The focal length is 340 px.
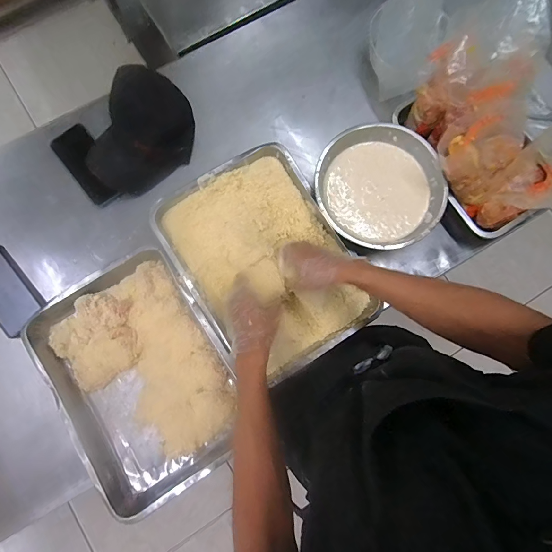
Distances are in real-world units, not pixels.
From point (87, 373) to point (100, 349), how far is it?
0.154 ft

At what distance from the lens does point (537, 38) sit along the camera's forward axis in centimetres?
54.9

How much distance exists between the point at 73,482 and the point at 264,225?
56.6 centimetres

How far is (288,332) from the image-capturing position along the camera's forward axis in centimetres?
60.1

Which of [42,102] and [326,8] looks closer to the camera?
[326,8]

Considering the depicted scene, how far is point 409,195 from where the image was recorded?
0.638 metres

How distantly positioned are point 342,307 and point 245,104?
46.3 centimetres

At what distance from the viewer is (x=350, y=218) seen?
0.607m

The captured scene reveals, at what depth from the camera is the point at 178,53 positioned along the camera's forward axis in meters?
0.748

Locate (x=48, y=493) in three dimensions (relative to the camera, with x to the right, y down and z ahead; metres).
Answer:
(-0.399, 0.381, 0.597)

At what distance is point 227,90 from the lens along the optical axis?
713mm

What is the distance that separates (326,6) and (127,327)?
0.785m

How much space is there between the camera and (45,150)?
0.672 metres

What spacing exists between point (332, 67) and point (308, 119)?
0.131 m

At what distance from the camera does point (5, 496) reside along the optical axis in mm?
597

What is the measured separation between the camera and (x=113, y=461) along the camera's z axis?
581 millimetres

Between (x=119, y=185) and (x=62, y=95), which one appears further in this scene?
(x=62, y=95)

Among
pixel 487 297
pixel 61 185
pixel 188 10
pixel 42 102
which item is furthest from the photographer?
pixel 42 102

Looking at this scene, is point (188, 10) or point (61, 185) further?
point (188, 10)

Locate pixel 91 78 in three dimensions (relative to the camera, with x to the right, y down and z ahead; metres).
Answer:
(-1.017, -1.088, 1.879)

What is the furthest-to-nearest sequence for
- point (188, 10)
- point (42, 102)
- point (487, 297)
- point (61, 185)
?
point (42, 102) > point (188, 10) > point (61, 185) > point (487, 297)

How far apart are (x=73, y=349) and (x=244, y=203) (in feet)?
1.326

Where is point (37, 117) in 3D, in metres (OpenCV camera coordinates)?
(-1.282, -0.851, 1.828)
